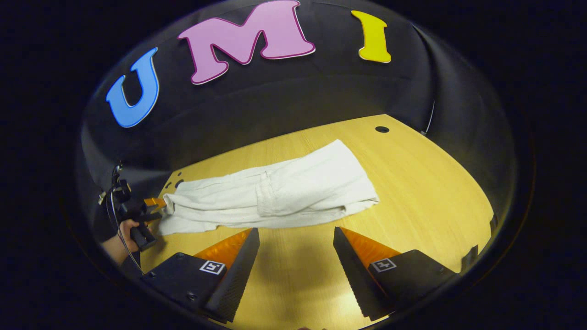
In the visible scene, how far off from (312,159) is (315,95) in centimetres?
26.1

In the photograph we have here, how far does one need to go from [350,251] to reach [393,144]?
45.1 centimetres

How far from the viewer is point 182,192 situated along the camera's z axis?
16.67 inches

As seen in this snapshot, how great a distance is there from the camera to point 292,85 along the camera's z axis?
1.272 ft

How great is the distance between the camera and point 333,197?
27.2cm

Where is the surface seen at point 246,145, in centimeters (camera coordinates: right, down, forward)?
(-19.4, -10.5, 56.7)

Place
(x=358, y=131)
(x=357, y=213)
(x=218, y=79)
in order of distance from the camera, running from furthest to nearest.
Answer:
(x=358, y=131) → (x=218, y=79) → (x=357, y=213)

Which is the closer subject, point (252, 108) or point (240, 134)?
point (252, 108)

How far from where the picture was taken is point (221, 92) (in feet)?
1.140

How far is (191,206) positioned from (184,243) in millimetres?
139

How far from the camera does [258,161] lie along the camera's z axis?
47.7 cm

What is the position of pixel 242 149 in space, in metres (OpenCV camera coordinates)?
(-0.208, -0.090, 0.563)

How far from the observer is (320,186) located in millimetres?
297

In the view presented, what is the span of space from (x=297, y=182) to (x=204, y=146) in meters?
0.431

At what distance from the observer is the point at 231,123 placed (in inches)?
17.96

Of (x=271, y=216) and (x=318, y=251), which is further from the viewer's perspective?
(x=271, y=216)

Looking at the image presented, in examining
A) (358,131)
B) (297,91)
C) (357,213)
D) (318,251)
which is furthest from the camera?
(358,131)

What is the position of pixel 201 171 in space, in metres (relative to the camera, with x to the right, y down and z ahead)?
(-0.374, 0.011, 0.509)

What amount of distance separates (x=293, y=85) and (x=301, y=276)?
0.541m

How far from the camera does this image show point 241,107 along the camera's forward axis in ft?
1.356

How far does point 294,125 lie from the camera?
53.2 centimetres

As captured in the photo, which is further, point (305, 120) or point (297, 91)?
point (305, 120)

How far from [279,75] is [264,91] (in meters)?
0.075
